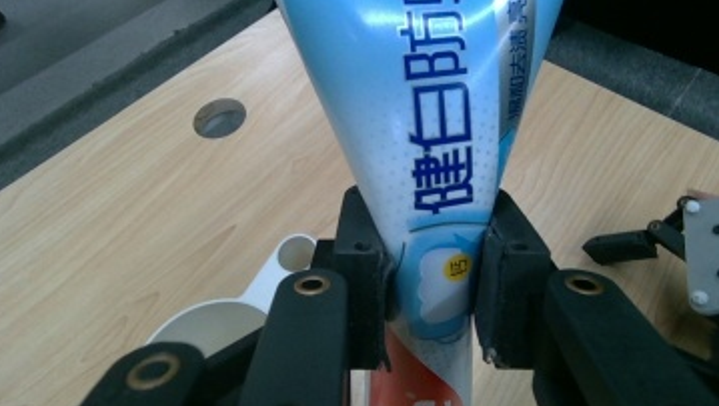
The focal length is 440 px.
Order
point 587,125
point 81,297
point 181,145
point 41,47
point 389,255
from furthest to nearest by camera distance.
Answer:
point 41,47
point 181,145
point 587,125
point 81,297
point 389,255

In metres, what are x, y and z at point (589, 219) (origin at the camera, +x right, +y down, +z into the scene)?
(0.173, 0.012, 0.319)

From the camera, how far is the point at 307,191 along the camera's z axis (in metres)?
0.36

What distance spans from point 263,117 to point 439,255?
34.9 centimetres

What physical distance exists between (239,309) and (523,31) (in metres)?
0.18

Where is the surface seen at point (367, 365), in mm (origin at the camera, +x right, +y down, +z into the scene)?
(2, 30, 82)

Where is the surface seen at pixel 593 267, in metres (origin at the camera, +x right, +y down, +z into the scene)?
(0.165, 0.045, 0.299)

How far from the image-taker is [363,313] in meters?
0.08

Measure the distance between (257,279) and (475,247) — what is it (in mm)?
149

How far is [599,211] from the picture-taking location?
32.1 centimetres

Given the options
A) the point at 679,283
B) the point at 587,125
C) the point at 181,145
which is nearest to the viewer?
the point at 679,283

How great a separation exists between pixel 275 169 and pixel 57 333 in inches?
7.60

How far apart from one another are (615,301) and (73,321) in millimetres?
354

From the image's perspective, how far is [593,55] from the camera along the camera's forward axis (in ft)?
4.20

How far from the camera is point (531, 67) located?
0.07m

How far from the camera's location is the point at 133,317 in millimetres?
314

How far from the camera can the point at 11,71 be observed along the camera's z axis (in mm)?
1431

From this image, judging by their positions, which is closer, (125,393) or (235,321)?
(125,393)

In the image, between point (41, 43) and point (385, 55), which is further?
point (41, 43)

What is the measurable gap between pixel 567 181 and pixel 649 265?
3.29 inches

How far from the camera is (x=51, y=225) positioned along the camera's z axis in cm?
36.2

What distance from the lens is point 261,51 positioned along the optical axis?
0.45m

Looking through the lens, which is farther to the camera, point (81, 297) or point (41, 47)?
point (41, 47)
